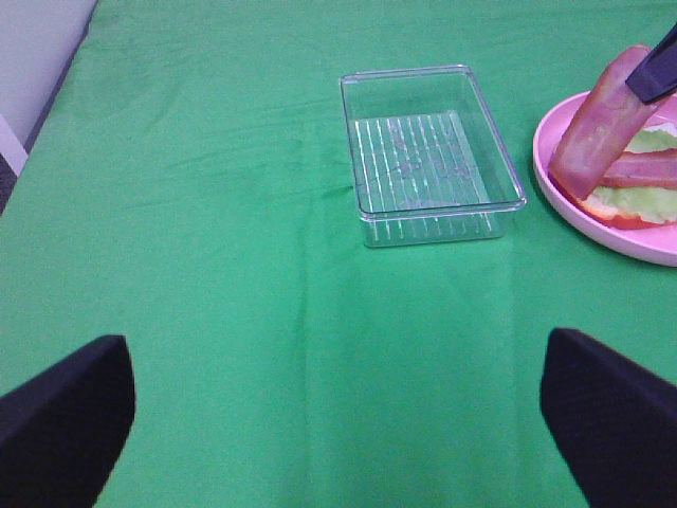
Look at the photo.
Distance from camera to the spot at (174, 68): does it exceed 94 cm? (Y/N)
N
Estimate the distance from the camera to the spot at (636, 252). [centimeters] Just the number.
41.3
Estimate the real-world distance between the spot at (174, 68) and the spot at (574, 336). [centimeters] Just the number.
60.3
